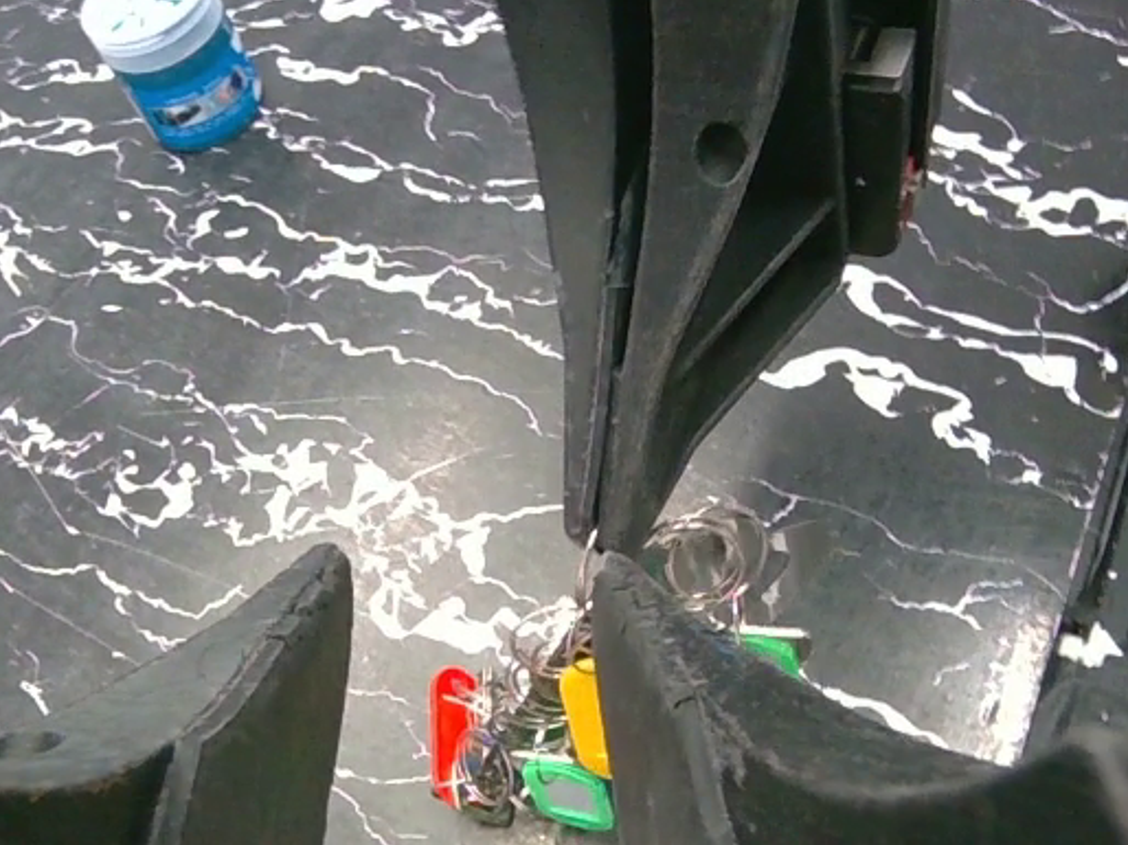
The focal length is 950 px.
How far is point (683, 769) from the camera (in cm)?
8.3
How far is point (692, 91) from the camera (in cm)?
14.2
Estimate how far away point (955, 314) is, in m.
0.363
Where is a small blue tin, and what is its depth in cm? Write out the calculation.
Position in the image: (154, 23)
Opposite edges: (125, 85), (225, 18)
Size in pixels = sqrt((225 - 125)^2 + (85 - 18)^2) = 120 px
Real size ≈ 5.8 cm
Depth = focal length * real size / size in pixels = 950 * 5.8 / 120 = 45.9 cm
